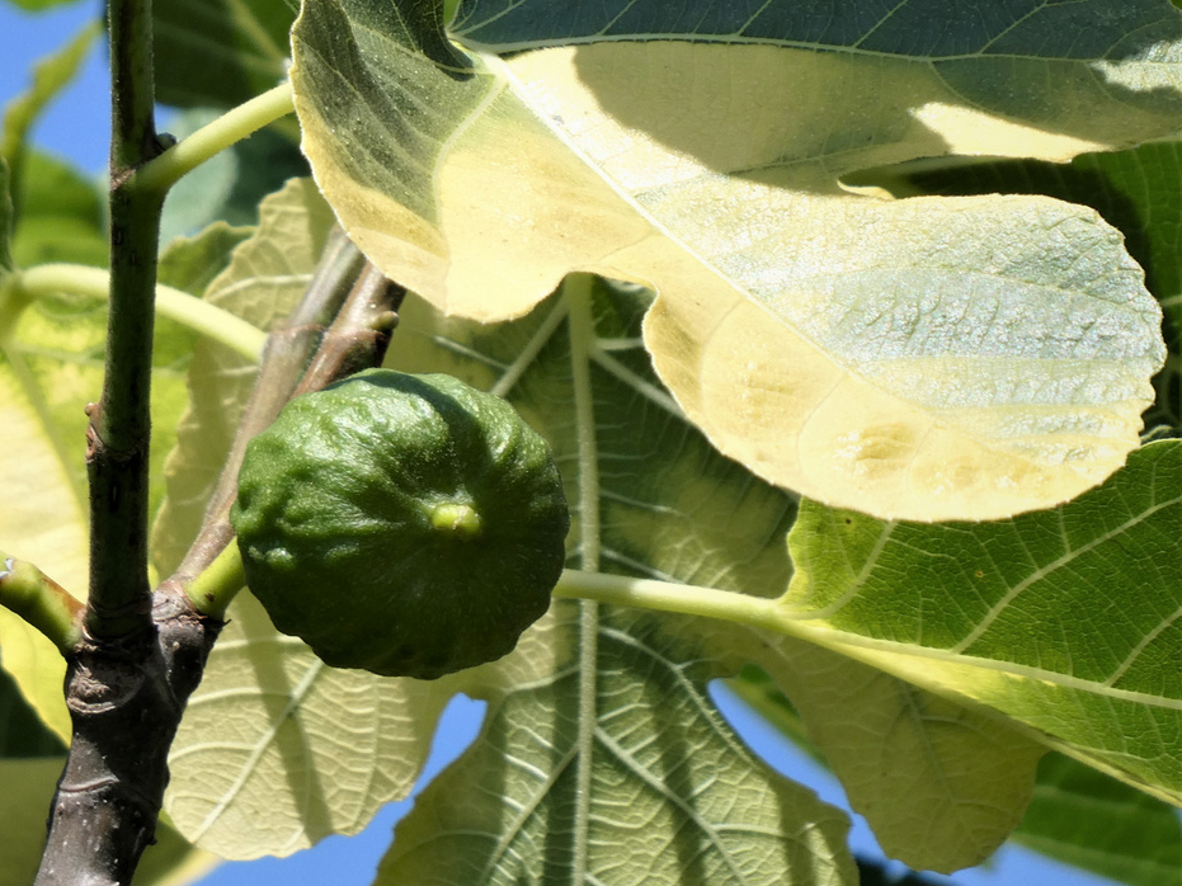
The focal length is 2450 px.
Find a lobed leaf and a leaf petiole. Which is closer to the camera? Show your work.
Lobed leaf: pixel (734, 546), depth: about 36.7 cm
Leaf petiole: pixel (215, 138), depth: about 29.0 cm
Comparison: 29.0 < 36.7
Closer to the camera: leaf petiole
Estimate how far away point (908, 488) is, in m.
0.259
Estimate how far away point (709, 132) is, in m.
0.307
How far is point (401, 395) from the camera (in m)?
0.304
